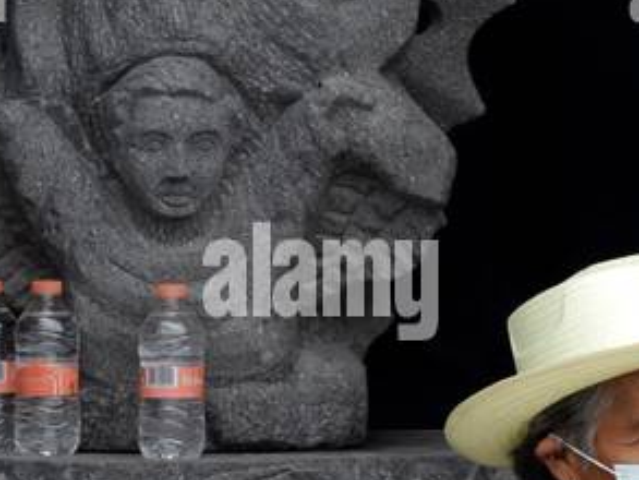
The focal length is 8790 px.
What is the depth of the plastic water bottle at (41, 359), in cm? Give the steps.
Edge pixels: (45, 277), (45, 460)
Actual size ~ 20.1 cm
Size in pixels = 460 - 277 = 183 px
Depth = focal length * actual size / size in pixels = 8790 * 20.1 / 183 = 965.5 cm
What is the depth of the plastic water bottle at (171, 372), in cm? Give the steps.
Edge pixels: (172, 281), (171, 462)
Actual size ~ 20.0 cm
Size in pixels = sqrt((172 - 171)**2 + (462 - 281)**2) = 181 px
Depth = focal length * actual size / size in pixels = 8790 * 20.0 / 181 = 971.3 cm
